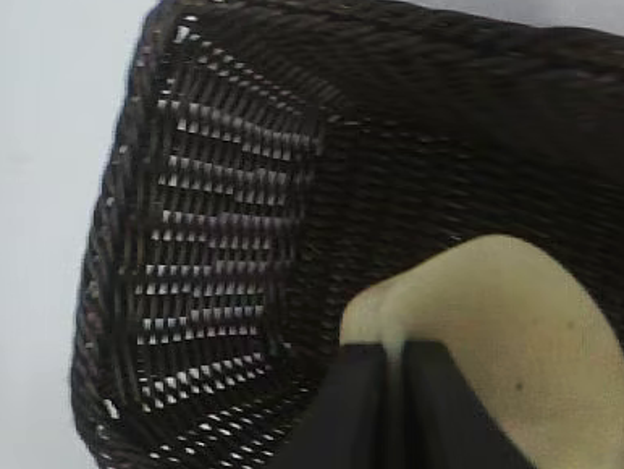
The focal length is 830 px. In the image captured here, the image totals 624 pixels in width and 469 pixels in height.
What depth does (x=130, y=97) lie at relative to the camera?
327 millimetres

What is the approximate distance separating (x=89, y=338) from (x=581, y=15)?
23.6cm

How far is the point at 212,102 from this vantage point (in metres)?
0.342

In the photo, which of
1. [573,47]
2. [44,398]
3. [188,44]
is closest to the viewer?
[573,47]

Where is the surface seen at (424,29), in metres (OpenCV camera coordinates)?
(0.034, -0.061, 0.244)

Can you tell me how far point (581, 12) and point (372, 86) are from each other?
0.092 metres

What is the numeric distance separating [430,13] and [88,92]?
0.978 ft

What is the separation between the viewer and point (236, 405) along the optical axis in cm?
35.5

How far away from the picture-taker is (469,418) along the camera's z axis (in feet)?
0.307

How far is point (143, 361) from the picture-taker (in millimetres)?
350

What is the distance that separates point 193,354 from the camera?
36.3 centimetres

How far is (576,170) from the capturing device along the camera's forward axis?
0.321 m

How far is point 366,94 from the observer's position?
0.341 meters

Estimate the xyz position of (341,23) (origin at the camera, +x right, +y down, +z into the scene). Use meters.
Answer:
(0.010, -0.068, 0.263)

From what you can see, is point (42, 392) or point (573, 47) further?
point (42, 392)

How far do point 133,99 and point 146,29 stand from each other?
0.089 feet

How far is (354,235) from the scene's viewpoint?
0.373 m

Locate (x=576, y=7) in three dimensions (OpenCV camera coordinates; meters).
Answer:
(0.108, -0.093, 0.329)

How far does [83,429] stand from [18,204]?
0.713 ft

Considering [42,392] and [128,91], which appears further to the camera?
[42,392]

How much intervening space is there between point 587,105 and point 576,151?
0.211 ft

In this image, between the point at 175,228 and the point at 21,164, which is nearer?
the point at 175,228

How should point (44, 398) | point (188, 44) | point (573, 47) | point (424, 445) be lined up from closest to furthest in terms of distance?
point (424, 445), point (573, 47), point (188, 44), point (44, 398)
